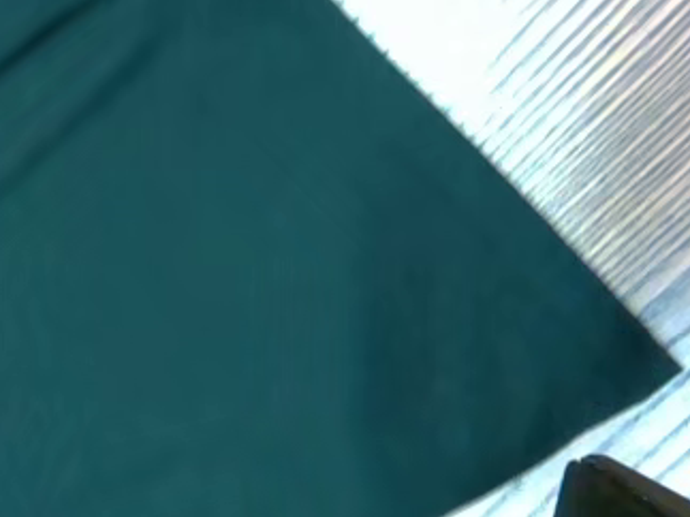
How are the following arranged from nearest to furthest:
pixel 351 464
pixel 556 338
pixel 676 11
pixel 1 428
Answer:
pixel 676 11, pixel 556 338, pixel 351 464, pixel 1 428

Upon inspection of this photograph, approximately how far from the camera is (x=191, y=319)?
287 mm

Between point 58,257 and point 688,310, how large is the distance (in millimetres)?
245

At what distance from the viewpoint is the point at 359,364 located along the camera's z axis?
0.276 meters

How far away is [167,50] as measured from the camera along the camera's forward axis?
0.887 feet

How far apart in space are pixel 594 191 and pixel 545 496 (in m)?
0.113

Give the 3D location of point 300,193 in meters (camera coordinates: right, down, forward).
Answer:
(-0.018, -0.025, 0.270)

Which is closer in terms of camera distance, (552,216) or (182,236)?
(552,216)

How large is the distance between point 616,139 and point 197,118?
0.152 m

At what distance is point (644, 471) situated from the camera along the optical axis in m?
0.263

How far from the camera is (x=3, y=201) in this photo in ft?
0.968

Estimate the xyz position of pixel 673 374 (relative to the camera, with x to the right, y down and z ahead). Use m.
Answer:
(0.109, 0.039, 0.255)

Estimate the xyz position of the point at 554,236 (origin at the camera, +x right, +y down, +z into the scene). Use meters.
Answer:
(0.071, -0.008, 0.256)

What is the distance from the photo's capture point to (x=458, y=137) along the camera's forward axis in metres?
0.257

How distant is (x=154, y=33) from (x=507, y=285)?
0.550 feet

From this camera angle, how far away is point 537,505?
27.2 centimetres

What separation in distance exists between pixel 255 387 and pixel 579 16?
0.182 metres

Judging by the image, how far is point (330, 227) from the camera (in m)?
0.270

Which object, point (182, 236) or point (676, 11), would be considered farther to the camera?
point (182, 236)

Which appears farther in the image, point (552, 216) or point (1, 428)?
point (1, 428)

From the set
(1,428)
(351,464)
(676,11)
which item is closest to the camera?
(676,11)

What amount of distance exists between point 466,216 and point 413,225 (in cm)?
1.9

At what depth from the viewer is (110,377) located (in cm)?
29.8
